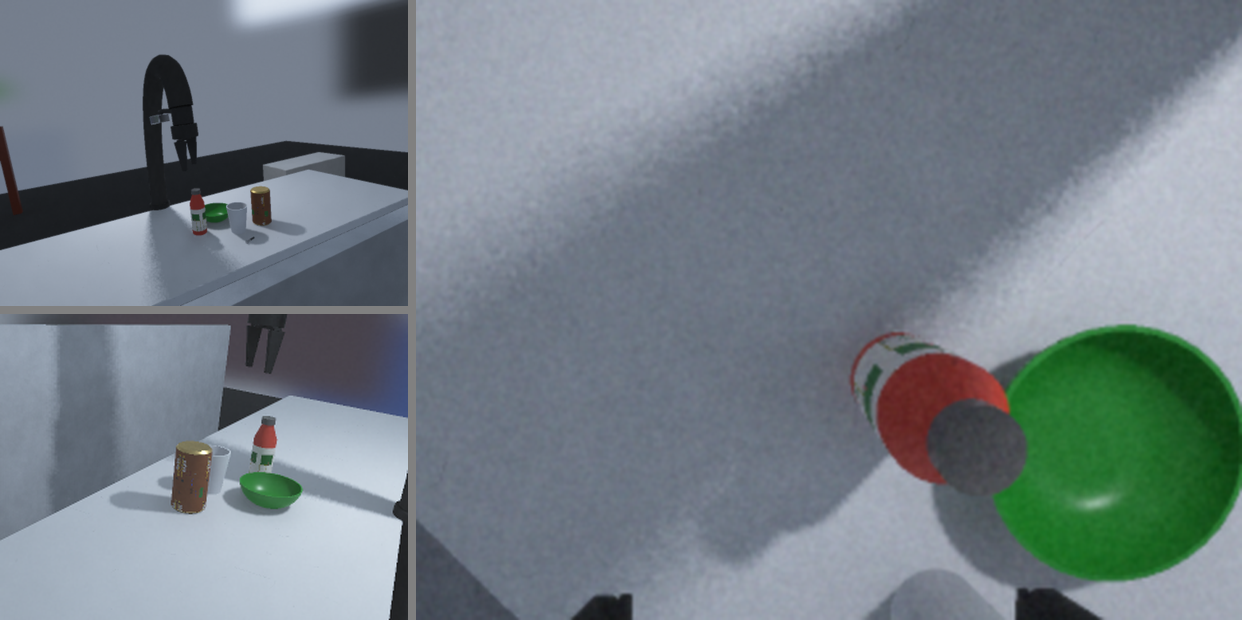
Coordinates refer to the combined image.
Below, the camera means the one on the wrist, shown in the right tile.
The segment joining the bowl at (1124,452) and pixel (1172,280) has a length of 9.4 centimeters.
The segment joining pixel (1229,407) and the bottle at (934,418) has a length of 19.5 centimeters.
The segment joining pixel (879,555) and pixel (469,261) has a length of 26.7 centimeters.
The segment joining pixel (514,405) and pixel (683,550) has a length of 11.9 centimeters.
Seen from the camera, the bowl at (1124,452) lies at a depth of 39.6 centimeters.
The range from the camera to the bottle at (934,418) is 24.8 centimeters.
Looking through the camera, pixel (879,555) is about 39.2 centimeters away.
